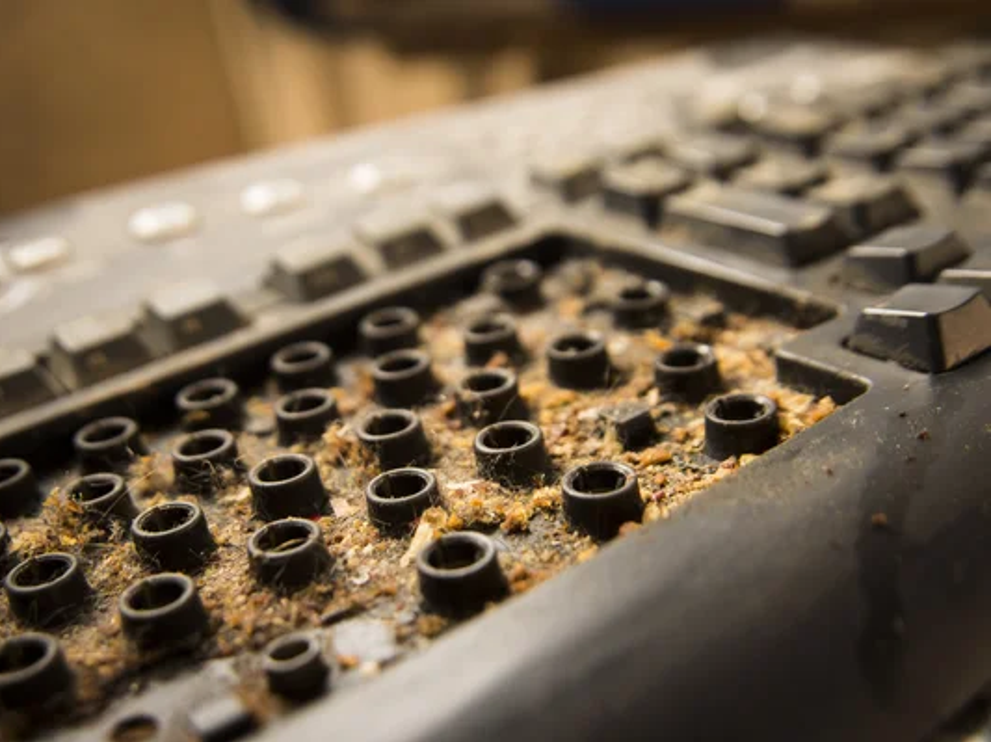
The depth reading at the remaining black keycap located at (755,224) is two hundred seventy-one millimetres.
